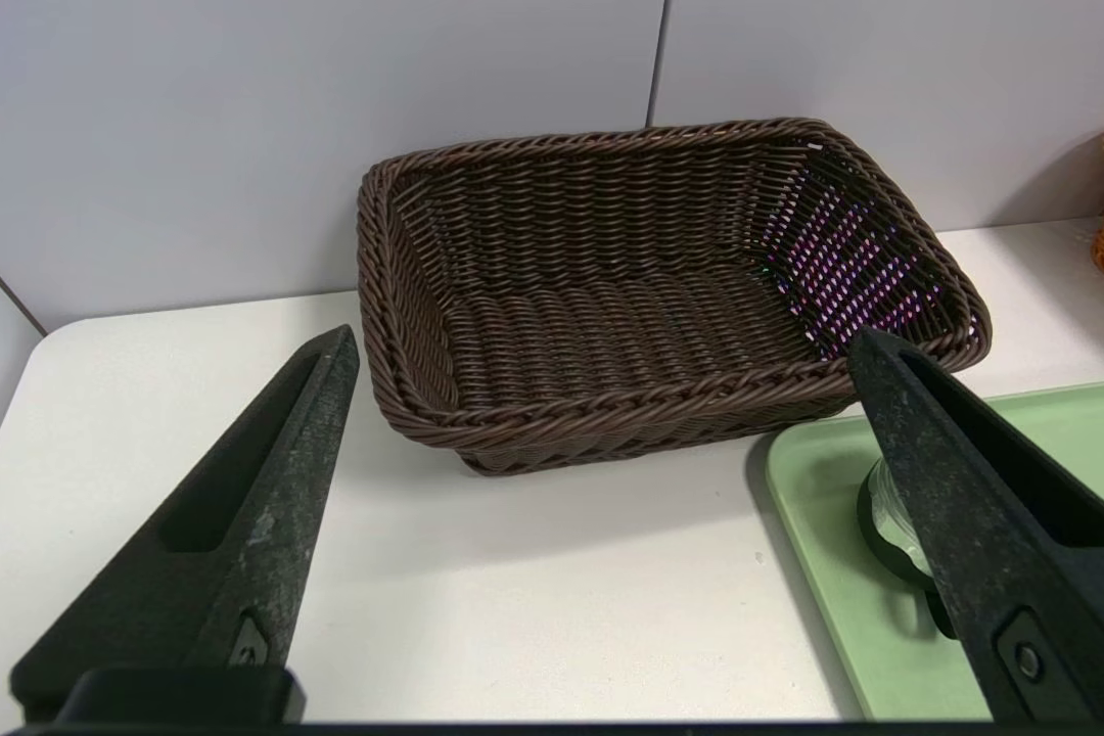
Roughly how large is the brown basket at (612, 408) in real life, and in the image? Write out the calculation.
Real size ~ 29.9 cm
Edge pixels: (363, 327), (941, 245)
Size in pixels = sqrt((941 - 363)**2 + (327 - 245)**2) = 584 px
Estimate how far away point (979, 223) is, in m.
0.514
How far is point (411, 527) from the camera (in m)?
0.347
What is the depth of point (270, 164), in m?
0.375
